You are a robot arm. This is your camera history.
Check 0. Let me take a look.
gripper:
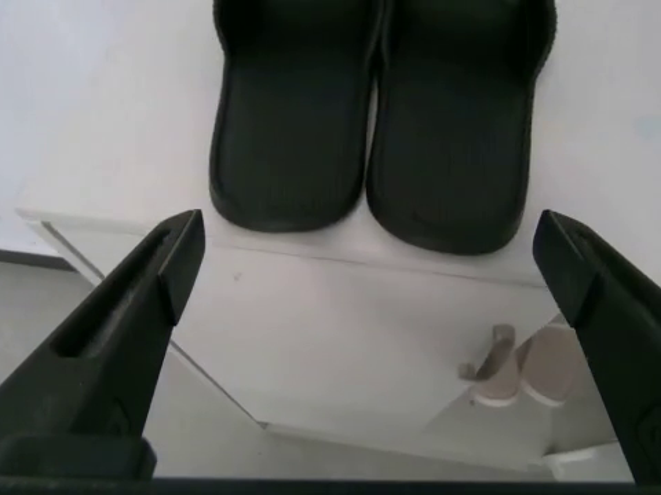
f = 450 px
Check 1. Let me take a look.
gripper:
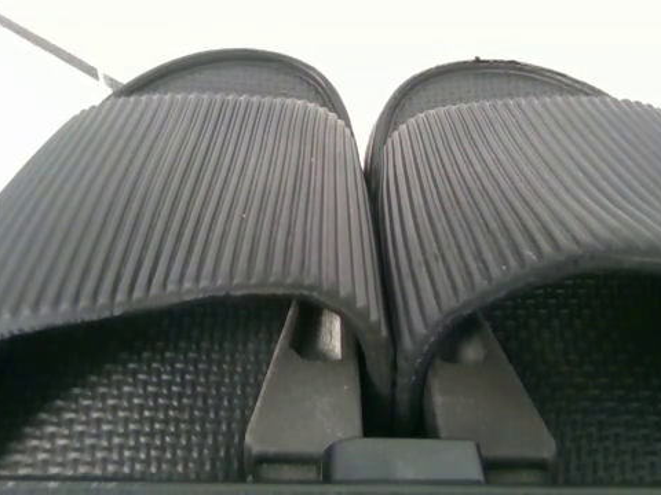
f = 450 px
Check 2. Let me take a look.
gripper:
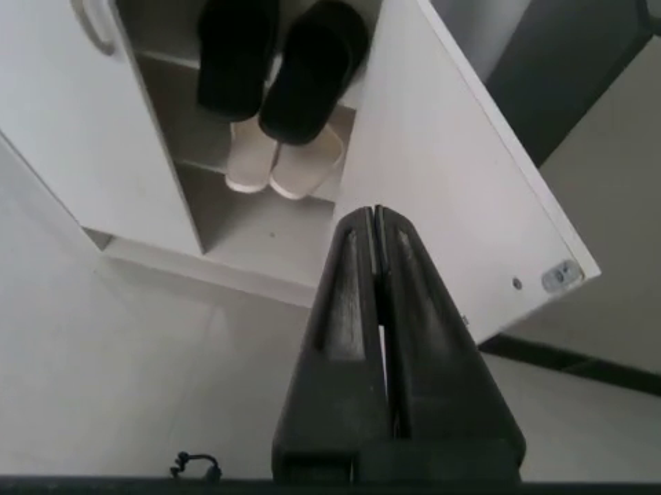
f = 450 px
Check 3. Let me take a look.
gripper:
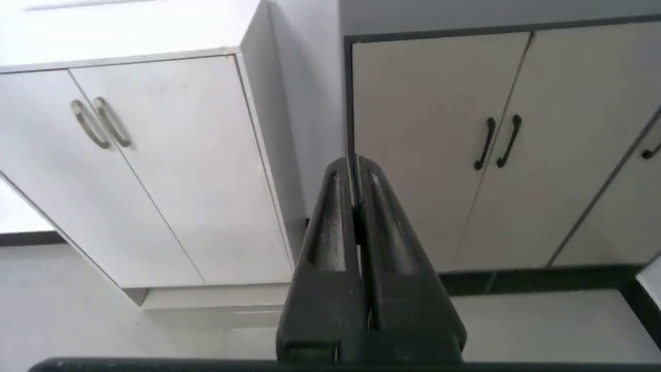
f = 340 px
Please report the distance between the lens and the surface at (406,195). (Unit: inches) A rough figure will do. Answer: 28 inches
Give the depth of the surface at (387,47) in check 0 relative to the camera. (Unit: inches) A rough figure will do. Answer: 13 inches
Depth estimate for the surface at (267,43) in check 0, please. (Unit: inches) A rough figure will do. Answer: 13 inches
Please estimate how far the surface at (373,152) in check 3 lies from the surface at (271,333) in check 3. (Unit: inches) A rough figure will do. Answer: 26 inches
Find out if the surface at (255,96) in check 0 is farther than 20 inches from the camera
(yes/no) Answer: no
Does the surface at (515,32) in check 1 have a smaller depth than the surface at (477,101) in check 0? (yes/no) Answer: no
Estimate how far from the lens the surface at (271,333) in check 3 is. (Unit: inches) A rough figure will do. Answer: 38 inches
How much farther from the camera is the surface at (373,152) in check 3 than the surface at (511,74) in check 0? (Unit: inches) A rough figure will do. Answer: 13 inches
